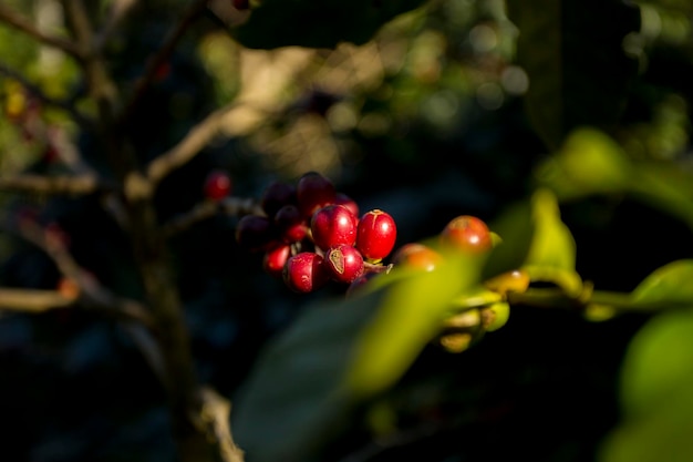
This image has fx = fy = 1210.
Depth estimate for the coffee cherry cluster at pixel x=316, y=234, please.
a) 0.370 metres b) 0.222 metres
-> a
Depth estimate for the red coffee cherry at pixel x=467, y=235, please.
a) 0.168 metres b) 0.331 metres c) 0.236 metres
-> b
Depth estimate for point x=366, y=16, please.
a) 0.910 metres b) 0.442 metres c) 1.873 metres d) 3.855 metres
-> b
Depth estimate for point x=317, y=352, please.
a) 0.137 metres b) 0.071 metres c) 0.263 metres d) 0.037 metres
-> c
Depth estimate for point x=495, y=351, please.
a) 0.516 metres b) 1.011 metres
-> a
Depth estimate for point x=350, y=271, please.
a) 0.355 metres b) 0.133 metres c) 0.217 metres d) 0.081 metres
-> a
